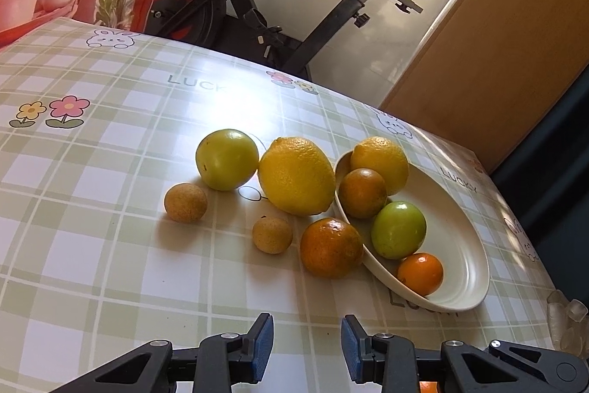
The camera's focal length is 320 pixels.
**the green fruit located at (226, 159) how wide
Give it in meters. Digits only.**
0.046

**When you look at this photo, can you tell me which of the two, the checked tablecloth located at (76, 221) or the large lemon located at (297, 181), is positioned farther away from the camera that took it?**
large lemon

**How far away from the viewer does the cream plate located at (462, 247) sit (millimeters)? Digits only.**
335

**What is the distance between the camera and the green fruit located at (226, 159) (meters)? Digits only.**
0.214

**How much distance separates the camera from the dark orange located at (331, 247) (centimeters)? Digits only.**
20.9

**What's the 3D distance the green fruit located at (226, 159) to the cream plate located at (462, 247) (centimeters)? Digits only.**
27.0

